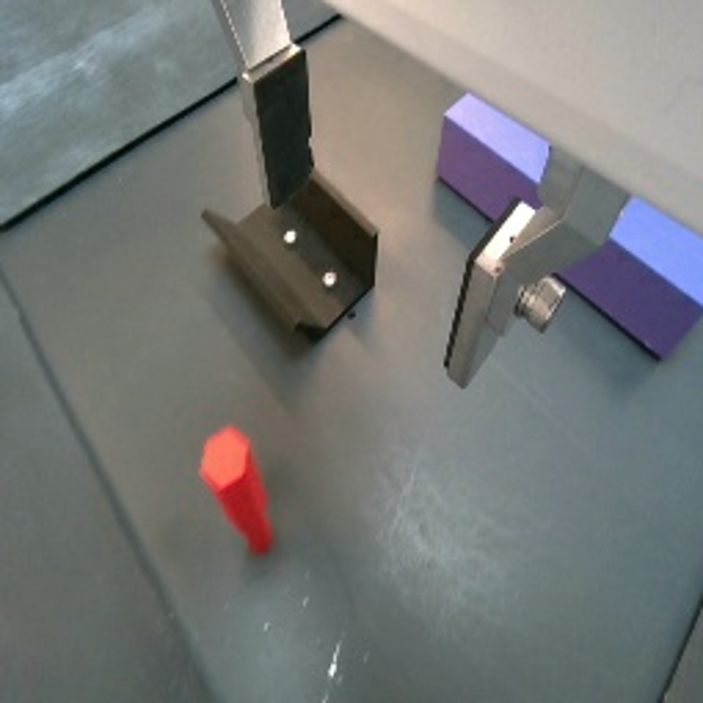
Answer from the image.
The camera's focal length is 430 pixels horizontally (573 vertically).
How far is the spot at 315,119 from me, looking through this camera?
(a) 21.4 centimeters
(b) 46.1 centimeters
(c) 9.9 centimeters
(b) 46.1 centimeters
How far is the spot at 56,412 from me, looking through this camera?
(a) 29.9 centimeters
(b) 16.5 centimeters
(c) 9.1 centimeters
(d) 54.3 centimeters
(a) 29.9 centimeters
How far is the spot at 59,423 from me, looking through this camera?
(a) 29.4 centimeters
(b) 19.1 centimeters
(a) 29.4 centimeters
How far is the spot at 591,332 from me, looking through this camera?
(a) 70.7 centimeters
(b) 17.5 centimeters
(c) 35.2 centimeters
(c) 35.2 centimeters
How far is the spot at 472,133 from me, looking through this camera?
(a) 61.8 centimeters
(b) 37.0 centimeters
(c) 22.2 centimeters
(b) 37.0 centimeters
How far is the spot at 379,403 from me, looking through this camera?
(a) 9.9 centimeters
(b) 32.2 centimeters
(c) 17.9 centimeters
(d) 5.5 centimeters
(b) 32.2 centimeters
